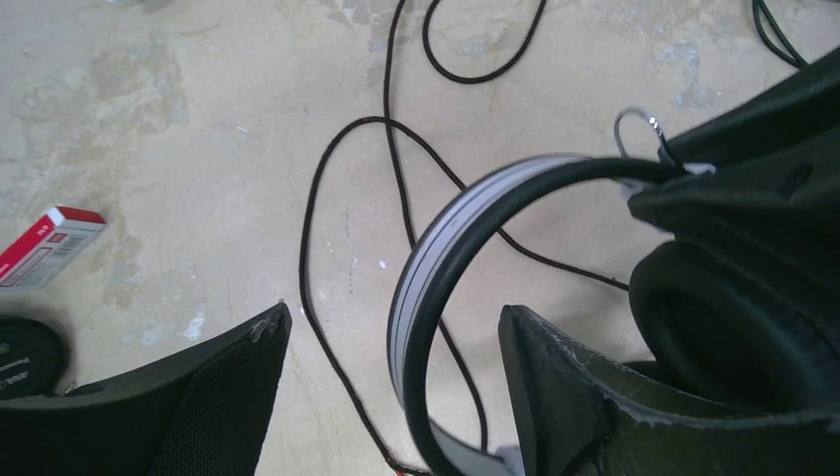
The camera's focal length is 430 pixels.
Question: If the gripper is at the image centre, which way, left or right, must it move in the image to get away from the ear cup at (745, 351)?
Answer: left

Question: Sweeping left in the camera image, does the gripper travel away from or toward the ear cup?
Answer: away from

